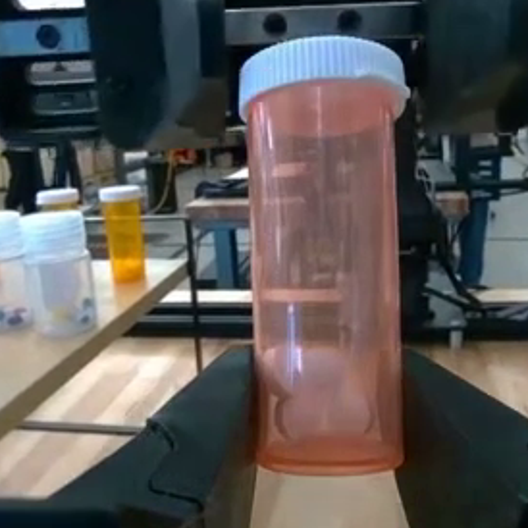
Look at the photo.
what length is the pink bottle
About 0.07 metres.
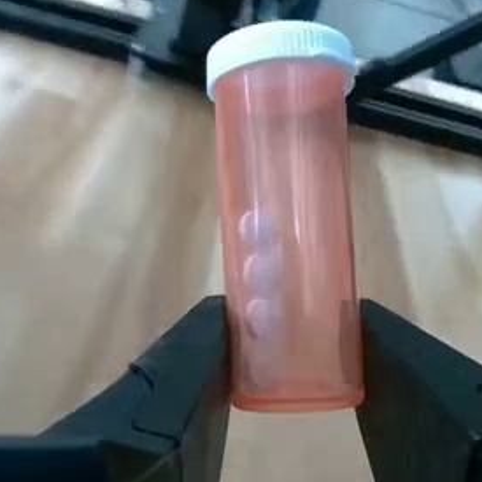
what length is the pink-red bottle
About 0.07 metres.
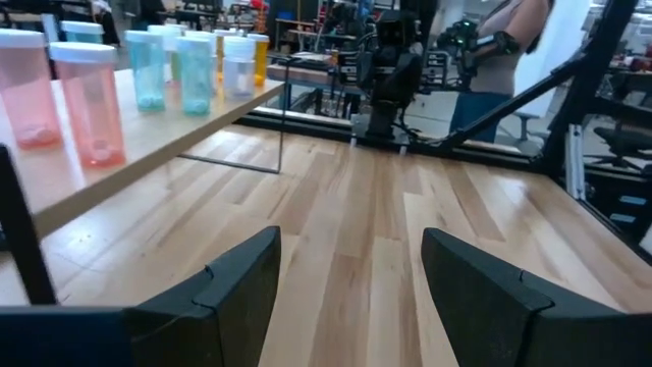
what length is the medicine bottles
About 0.07 metres.
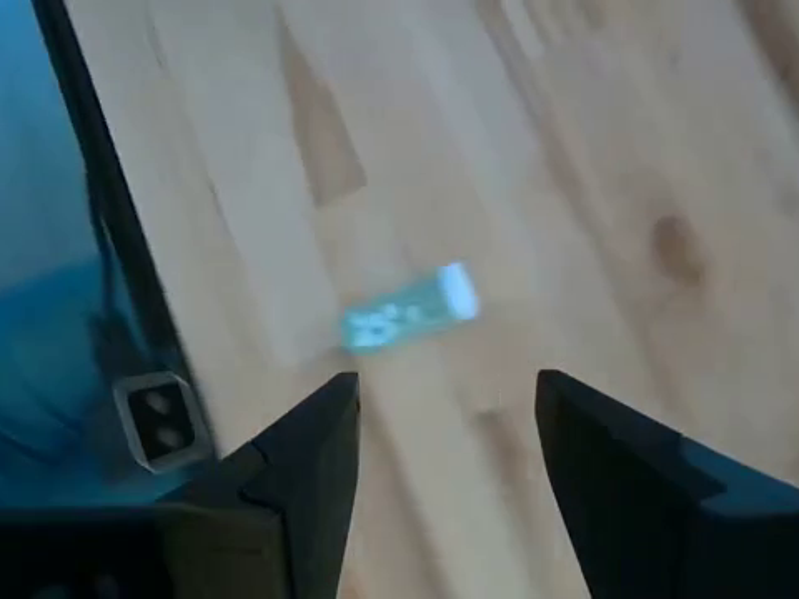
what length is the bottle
About 0.07 metres.
